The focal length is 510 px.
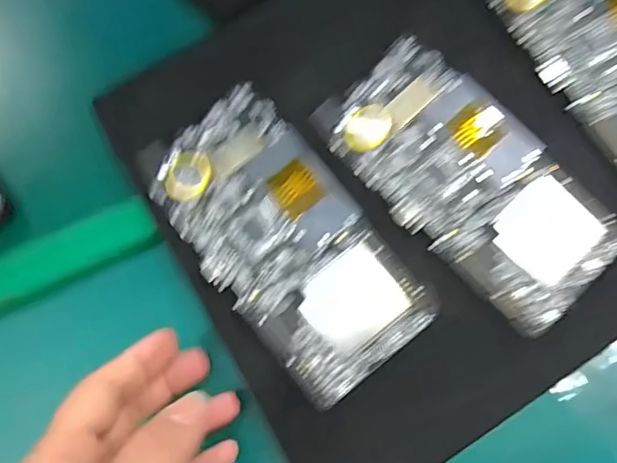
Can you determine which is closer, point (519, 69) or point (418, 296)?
point (418, 296)

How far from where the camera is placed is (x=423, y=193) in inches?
9.98

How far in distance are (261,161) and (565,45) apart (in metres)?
0.17

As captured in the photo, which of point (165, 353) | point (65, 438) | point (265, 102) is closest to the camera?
point (65, 438)

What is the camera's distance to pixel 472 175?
253 millimetres

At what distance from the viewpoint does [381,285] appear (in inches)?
9.53

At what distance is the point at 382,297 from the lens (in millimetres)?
242

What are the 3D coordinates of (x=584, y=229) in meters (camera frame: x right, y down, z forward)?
(0.138, -0.001, 0.248)

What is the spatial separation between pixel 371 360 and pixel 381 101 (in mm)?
130

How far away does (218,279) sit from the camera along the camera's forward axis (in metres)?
0.25

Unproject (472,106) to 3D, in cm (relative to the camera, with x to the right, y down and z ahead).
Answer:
(8.4, -6.4, 25.6)

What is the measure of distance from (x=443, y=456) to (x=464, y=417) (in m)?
0.02

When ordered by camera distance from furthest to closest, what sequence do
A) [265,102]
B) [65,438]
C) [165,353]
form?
[265,102]
[165,353]
[65,438]

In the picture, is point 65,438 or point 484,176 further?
point 484,176

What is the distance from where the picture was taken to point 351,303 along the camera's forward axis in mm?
242

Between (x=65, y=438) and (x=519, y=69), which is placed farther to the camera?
(x=519, y=69)

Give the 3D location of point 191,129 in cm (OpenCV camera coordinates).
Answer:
(-6.0, -5.2, 26.5)

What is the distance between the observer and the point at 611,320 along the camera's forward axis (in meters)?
0.25

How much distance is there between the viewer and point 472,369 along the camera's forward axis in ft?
0.80

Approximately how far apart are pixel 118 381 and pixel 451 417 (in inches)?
5.87

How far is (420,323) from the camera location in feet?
0.79

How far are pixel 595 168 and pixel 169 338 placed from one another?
0.762 feet

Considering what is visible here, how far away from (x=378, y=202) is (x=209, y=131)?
0.09 m
